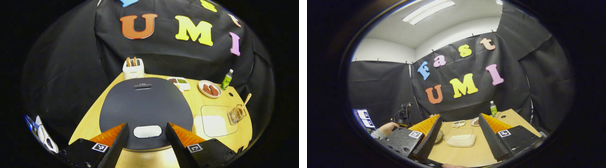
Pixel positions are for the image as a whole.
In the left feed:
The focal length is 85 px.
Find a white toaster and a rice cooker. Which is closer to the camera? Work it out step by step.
White toaster: pixel (133, 69), depth ≈ 41.4 cm
Rice cooker: pixel (144, 103), depth ≈ 17.9 cm
Compare the depths: 17.9 < 41.4
Answer: rice cooker
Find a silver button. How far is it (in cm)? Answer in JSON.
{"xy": [147, 131], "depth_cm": 13.0}
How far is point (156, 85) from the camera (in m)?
0.234
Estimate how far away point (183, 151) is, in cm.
6.5
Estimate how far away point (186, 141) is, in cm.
8.3
